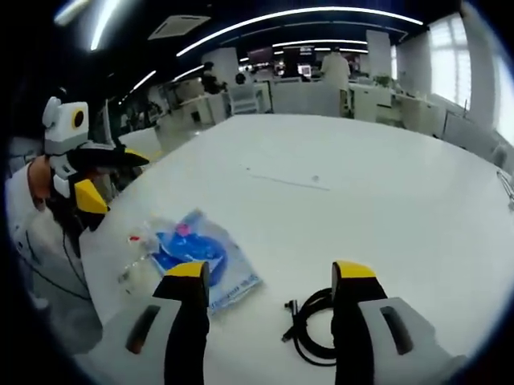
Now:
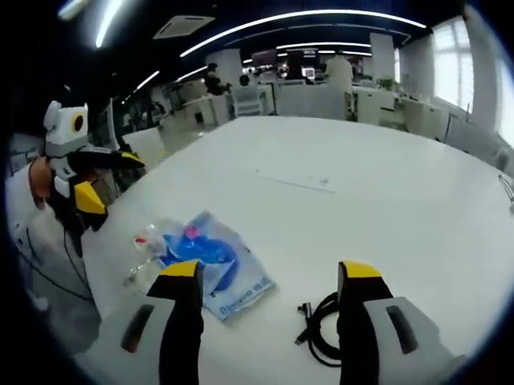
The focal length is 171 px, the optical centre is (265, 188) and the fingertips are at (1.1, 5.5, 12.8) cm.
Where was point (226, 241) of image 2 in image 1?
[216, 238]
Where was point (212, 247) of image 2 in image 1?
[202, 244]
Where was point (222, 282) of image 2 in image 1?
[211, 278]
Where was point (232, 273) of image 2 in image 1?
[220, 270]
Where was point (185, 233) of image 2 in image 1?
[177, 230]
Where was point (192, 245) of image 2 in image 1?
[184, 242]
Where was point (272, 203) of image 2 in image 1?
[263, 200]
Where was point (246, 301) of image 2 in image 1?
[234, 297]
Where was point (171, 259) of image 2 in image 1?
[163, 256]
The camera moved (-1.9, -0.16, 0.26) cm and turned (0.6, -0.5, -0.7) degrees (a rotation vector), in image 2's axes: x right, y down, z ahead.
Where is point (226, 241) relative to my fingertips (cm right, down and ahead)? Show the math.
In image 1: (216, 238)
Lens distortion: small
With the camera's turn undone = (216, 238) rotated by (-0.6, 0.5, 0.7) degrees = (217, 239)
Shift in x = 217 − 226 = -9 px, too small to triangulate
Depth ≈ 30.0 cm
Right of the camera ≈ -7.2 cm
Down from the camera ≈ 9.8 cm
From the fingertips = (right, down, depth) − fingertips = (-7.2, 9.8, 30.0) − (1.1, 5.5, 12.8) = (-8.3, 4.3, 17.2) cm
Between the fingers? no
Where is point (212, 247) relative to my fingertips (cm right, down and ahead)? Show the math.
In image 1: (202, 244)
Lens distortion: small
With the camera's turn undone = (202, 244) rotated by (-0.6, 0.5, 0.7) degrees = (203, 245)
Shift in x = 203 − 212 = -9 px, too small to triangulate
Depth ≈ 28.2 cm
Right of the camera ≈ -9.6 cm
Down from the camera ≈ 10.7 cm
From the fingertips = (right, down, depth) − fingertips = (-9.6, 10.7, 28.2) − (1.1, 5.5, 12.8) = (-10.7, 5.2, 15.4) cm
Between the fingers? no
